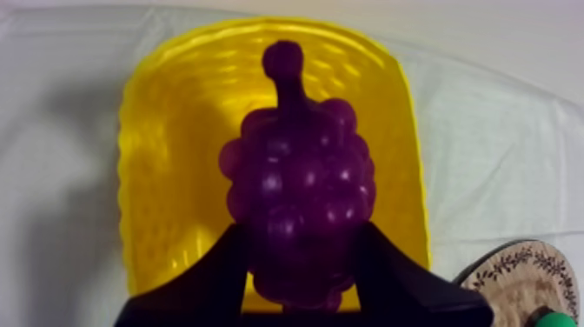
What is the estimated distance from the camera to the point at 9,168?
26.4cm

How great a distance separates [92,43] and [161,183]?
0.196 m

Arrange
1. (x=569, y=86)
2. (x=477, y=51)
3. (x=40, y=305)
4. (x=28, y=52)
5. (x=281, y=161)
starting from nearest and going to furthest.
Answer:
(x=281, y=161), (x=40, y=305), (x=28, y=52), (x=477, y=51), (x=569, y=86)

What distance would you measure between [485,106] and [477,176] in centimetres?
9.1

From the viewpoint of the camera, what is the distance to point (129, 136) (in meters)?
0.185

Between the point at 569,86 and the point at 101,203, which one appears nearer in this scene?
the point at 101,203

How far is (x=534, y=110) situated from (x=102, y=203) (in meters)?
0.538

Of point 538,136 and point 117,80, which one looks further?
point 538,136

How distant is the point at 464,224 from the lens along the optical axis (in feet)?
1.096

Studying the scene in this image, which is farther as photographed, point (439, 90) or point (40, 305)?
point (439, 90)

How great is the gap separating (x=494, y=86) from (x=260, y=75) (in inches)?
11.89

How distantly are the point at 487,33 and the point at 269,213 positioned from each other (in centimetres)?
43.4

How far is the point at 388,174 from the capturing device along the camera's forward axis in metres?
0.238

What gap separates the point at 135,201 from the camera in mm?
186

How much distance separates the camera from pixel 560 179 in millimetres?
370

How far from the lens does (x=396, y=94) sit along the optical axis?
0.226 metres

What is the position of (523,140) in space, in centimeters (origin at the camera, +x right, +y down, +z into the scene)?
(30.5, -3.4, 36.5)

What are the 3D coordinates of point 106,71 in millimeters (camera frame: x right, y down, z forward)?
(-189, -96, 295)

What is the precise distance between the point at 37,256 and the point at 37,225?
3.2 cm

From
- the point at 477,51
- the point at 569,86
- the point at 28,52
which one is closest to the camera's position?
the point at 28,52

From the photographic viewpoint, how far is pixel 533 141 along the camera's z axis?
14.50 inches

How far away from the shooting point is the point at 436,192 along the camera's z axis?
0.333 m

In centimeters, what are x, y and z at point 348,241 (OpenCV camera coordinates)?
(2.0, 2.7, 11.9)
